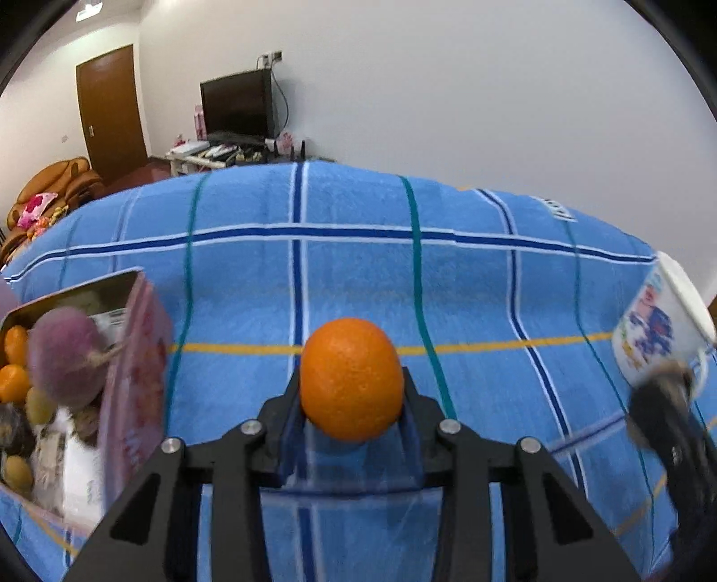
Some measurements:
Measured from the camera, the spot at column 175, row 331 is 0.164 metres away.
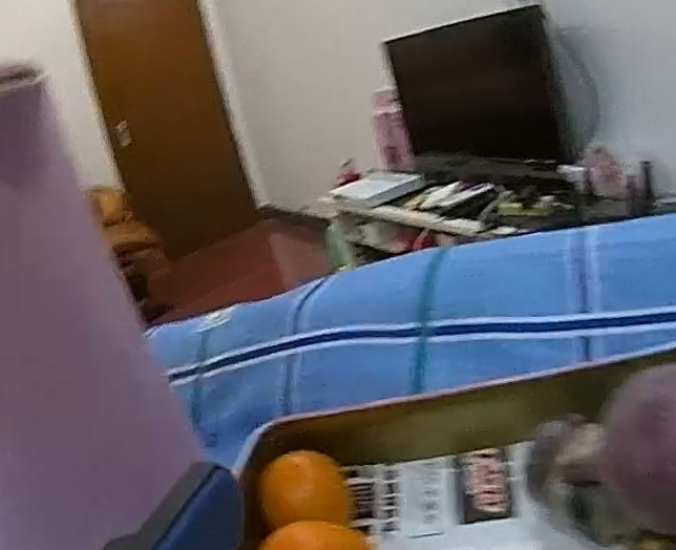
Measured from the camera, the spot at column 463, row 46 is 1.803 metres away.
